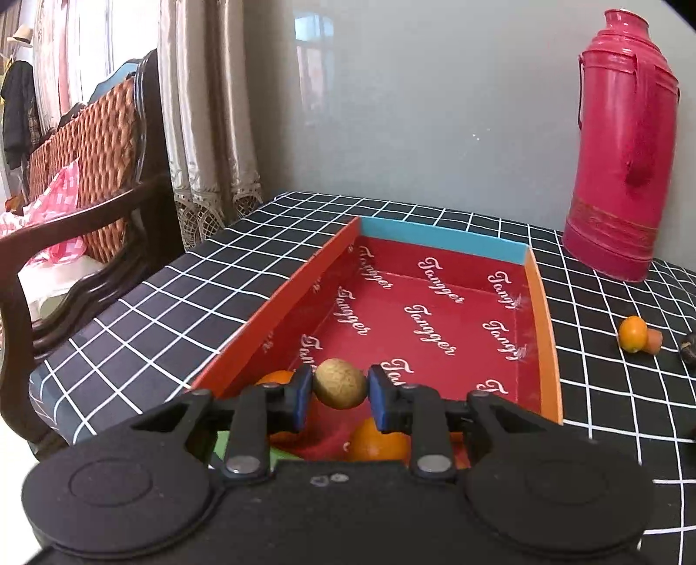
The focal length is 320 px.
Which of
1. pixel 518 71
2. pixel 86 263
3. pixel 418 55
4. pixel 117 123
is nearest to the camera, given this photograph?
pixel 518 71

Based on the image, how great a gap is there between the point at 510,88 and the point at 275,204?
1.448ft

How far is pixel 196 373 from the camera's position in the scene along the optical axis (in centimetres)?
22.2

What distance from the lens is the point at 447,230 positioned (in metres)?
0.283

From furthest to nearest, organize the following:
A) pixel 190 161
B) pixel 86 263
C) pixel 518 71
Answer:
pixel 86 263 → pixel 190 161 → pixel 518 71

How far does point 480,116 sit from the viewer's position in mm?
419

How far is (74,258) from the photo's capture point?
68.9 cm

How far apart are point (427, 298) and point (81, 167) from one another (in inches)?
42.14

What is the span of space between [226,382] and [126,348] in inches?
6.28

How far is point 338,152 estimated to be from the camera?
0.562 meters

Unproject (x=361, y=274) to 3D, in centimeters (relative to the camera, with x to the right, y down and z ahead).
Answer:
(1.9, -2.0, 32.5)

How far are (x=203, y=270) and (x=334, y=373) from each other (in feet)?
0.936

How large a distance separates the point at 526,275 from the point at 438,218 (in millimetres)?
238

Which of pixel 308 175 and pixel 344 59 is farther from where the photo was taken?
pixel 308 175

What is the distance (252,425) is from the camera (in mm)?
77

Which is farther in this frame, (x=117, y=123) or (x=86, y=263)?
(x=86, y=263)

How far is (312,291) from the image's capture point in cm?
24.5

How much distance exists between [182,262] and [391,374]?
1.005 feet

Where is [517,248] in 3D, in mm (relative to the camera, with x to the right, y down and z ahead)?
(157, -42, 258)

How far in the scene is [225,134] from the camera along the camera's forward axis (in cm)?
53.4

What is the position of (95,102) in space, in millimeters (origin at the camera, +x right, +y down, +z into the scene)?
(-724, -566, 613)

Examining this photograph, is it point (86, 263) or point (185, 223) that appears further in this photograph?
point (86, 263)

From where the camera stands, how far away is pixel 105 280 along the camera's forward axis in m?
0.574
